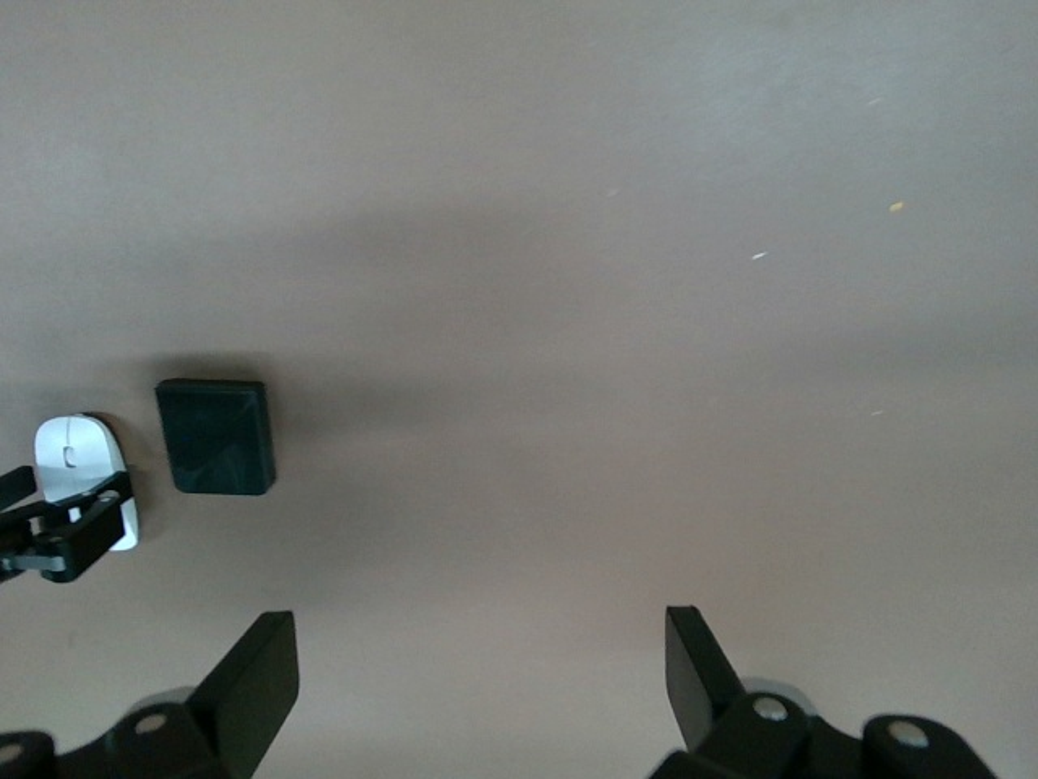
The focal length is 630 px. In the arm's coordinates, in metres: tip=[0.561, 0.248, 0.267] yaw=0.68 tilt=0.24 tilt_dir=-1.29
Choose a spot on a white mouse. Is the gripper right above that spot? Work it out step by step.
White mouse: pixel (77, 450)
Spot straight below the gripper: (540, 348)
Gap right in the picture ≈ -0.327 m
Gap up in the picture ≈ -0.071 m
Picture right, in the arm's axes = (cos(yaw), sin(yaw)) = (cos(0.68), sin(0.68)) = (0.778, 0.629)
Picture up, in the arm's axes = (-sin(yaw), cos(yaw)) = (-0.629, 0.778)
Move = gap right × picture right + gap up × picture up = -0.327 × (0.778, 0.629) + (-0.071) × (-0.629, 0.778) = (-0.210, -0.261) m
New position = tip + move = (0.561, 0.248) + (-0.210, -0.261) = (0.351, -0.013) m
Length of the move = √((-0.210)² + (-0.261)²) = 0.335 m
Lined up (within 0.02 m)? 0.335 ≥ 0.02, so no
